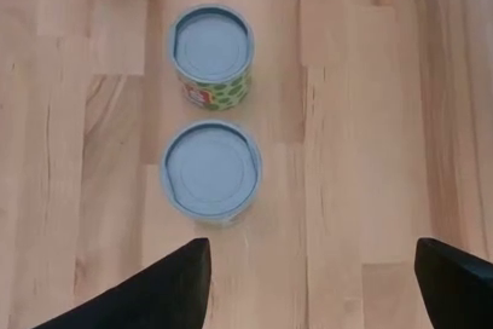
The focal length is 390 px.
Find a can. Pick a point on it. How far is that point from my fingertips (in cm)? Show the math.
Where the fingertips would meet: at (318, 251), depth: about 10.9 cm
Can: at (210, 45), depth: about 29.4 cm
Ahead = object depth - fingertip depth = 29.4 - 10.9 = 18.5 cm
Right of the fingertips: about -6.3 cm
Down from the fingertips: about -12.3 cm
Total distance = sqrt(ahead^2 + right^2 + down^2) = sqrt(18.5^2 + (-6.3)^2 + (-12.3)^2) = 23.1 cm
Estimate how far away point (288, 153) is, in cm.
34.3
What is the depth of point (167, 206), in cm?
32.4
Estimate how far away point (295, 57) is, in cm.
35.8
